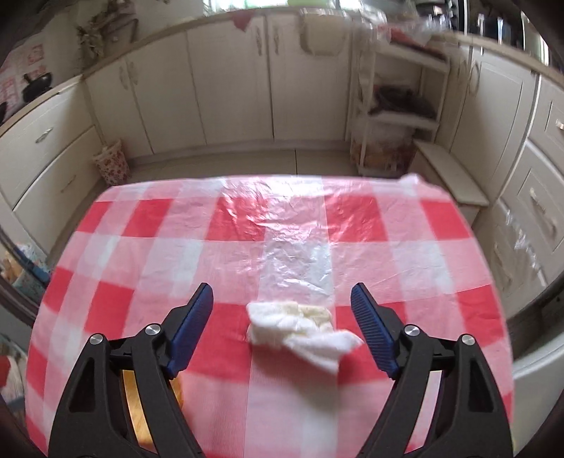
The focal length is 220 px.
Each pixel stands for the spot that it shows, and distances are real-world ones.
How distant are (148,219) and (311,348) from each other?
20.5 cm

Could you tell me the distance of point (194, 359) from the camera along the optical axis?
0.390ft

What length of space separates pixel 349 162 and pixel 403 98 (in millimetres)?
427

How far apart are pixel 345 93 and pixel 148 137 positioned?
3.563 ft

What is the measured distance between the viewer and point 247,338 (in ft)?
0.429

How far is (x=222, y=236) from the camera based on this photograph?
0.617 feet

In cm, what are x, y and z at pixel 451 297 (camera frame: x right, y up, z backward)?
(14.3, -5.8, -13.4)

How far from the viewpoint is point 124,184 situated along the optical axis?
1.055 metres

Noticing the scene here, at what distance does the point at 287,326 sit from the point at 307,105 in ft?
3.328

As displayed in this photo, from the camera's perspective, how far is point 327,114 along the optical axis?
0.924m

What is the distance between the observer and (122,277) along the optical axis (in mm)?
160

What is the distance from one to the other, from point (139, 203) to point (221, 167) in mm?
883

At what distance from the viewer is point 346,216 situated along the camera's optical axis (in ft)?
0.650

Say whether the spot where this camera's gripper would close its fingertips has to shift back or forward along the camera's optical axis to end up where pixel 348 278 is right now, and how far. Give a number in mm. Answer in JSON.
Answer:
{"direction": "forward", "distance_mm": 26}

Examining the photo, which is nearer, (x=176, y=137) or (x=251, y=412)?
(x=251, y=412)

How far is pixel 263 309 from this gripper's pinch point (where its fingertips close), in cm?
2.2

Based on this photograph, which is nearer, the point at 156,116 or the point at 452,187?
the point at 452,187

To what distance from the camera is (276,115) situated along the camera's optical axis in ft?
3.109

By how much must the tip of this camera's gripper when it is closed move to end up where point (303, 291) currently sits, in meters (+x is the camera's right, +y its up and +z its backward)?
(0.016, -0.010, -0.022)

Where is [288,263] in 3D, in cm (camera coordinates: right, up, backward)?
(0.5, -2.7, -16.8)

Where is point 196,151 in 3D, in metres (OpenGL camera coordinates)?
(-0.479, 0.439, -1.101)

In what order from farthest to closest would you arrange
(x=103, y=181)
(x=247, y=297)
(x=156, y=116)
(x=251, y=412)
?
(x=103, y=181) → (x=156, y=116) → (x=247, y=297) → (x=251, y=412)

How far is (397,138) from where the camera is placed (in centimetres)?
79.4

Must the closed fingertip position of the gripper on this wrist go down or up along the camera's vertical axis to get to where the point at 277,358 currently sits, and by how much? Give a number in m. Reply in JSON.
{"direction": "down", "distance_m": 0.048}

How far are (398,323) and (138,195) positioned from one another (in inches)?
11.73

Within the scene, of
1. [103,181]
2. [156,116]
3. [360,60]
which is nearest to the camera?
[360,60]

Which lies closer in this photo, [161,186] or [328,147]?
[161,186]
